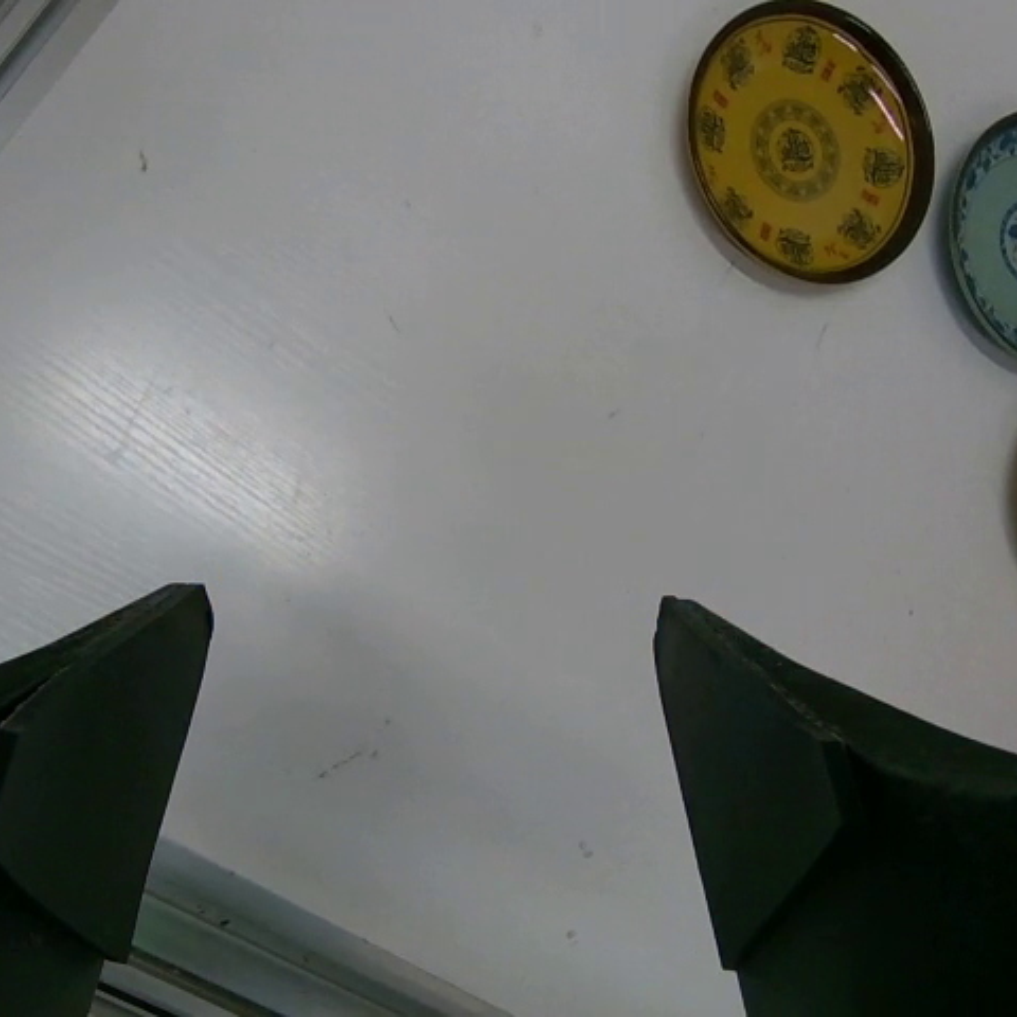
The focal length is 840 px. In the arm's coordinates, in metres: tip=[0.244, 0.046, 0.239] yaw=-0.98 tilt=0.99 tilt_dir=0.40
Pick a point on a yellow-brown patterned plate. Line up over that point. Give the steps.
Yellow-brown patterned plate: pixel (810, 143)
Where the gripper would land: (303, 589)
Offset right in the image ≈ 0.262 m
Offset up in the image ≈ 0.241 m
Image right, in the arm's axes = (cos(yaw), sin(yaw)) = (cos(-0.98), sin(-0.98)) = (0.557, -0.830)
Image up, in the arm's axes = (-sin(yaw), cos(yaw)) = (0.830, 0.557)
Move = offset right × image right + offset up × image up = 0.262 × (0.557, -0.830) + 0.241 × (0.830, 0.557) = (0.346, -0.083) m
Goal = tip + move = (0.244, 0.046) + (0.346, -0.083) = (0.590, -0.037) m
Length of the move = √(0.346² + (-0.083)²) = 0.356 m
Lined up already (within 0.02 m)? 0.356 ≥ 0.02, so no
